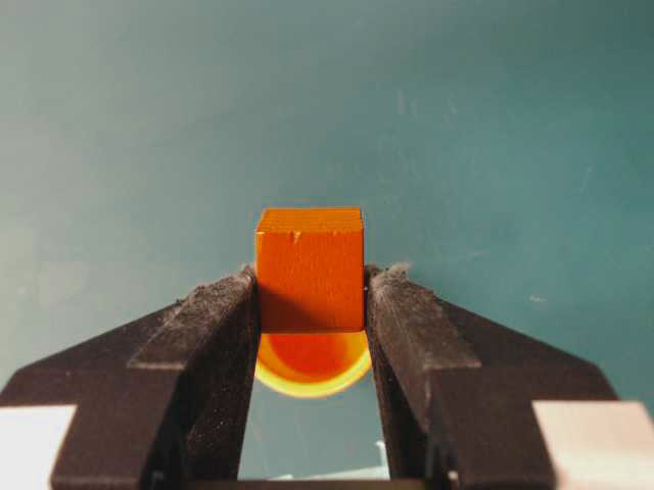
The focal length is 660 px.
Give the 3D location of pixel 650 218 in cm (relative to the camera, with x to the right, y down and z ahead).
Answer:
(16.2, -1.8, 32.9)

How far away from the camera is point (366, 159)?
34.1 cm

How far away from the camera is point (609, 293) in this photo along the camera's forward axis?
323 millimetres

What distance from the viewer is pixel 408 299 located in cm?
12.1

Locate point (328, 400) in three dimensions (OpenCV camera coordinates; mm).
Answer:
(3, 70, 318)

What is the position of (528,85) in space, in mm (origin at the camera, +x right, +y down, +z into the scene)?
(107, -88, 345)

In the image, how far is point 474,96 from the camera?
1.131 ft

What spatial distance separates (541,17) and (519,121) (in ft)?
0.196

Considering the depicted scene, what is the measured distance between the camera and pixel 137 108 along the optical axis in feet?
1.153

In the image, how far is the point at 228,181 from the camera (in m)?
0.342

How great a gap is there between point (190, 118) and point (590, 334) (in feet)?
0.749

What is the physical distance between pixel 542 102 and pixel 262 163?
0.485 feet

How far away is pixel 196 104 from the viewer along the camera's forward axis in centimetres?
35.0

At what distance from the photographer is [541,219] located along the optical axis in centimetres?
33.1

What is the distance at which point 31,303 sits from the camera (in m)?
0.334

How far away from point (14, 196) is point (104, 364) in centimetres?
29.0

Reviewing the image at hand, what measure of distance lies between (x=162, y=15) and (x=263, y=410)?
21.7 cm

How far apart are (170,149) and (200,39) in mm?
64
